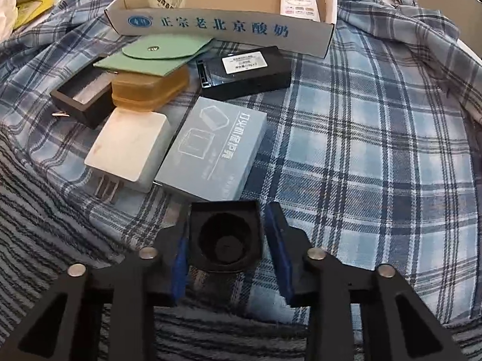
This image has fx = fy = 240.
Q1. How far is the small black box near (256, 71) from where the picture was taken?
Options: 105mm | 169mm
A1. 169mm

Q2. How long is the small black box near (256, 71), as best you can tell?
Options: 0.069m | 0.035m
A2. 0.069m

